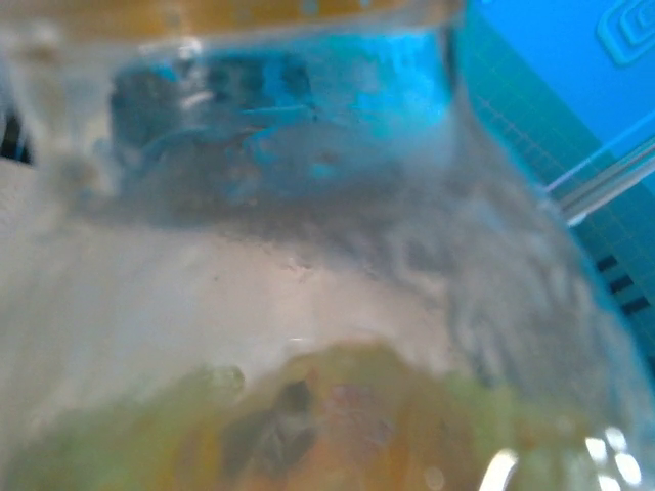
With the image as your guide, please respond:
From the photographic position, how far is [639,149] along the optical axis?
681 mm

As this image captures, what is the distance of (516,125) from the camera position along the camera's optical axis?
588mm

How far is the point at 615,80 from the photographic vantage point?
0.559 m

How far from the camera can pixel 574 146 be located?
25.85 inches

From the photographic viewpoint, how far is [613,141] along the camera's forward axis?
2.179 feet

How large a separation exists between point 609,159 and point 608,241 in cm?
14.9

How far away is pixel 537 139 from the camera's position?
2.048 ft

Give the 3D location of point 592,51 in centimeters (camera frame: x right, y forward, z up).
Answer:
(34.4, 51.3, 25.2)

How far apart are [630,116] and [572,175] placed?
0.125 meters

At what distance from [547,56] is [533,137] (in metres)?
0.142

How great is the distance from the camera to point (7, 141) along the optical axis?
0.425 meters

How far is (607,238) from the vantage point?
723mm

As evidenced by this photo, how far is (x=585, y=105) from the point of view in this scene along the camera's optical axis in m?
0.586

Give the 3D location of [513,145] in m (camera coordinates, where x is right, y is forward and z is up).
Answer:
(0.292, 0.623, 0.156)

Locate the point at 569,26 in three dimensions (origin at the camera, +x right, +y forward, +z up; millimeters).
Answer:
(293, 476, 265)
